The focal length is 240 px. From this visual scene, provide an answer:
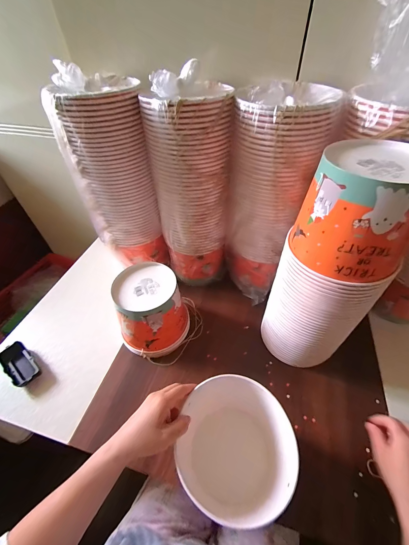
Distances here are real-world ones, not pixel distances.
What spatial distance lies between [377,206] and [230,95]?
298mm

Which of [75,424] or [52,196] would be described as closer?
[75,424]

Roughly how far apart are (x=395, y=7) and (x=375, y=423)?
1.998 feet

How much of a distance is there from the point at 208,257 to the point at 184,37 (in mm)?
588

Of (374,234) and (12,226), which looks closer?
(374,234)

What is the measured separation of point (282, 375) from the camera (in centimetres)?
51.5

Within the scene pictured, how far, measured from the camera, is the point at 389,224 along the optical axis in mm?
267

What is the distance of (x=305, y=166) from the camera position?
393 millimetres

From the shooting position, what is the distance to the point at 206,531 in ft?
1.613

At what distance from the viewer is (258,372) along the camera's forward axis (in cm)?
52.2

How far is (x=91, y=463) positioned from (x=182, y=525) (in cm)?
29.0

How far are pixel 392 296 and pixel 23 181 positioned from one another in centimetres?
153.3

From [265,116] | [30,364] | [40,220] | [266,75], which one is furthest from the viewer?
[40,220]

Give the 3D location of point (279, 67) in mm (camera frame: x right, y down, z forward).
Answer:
(241, -660, 776)

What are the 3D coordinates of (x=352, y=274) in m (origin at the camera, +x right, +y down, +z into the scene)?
(0.195, 0.002, 0.317)

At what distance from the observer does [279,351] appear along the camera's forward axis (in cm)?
52.7

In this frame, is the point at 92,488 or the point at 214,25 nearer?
the point at 92,488

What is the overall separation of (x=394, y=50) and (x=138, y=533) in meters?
0.859

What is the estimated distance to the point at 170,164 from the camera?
443 mm

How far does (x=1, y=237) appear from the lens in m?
1.098

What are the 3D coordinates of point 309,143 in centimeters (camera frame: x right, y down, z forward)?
(16.1, -19.8, 37.0)

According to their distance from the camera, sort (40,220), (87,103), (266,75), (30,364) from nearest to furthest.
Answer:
1. (87,103)
2. (30,364)
3. (266,75)
4. (40,220)

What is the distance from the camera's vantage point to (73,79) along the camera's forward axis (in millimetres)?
434
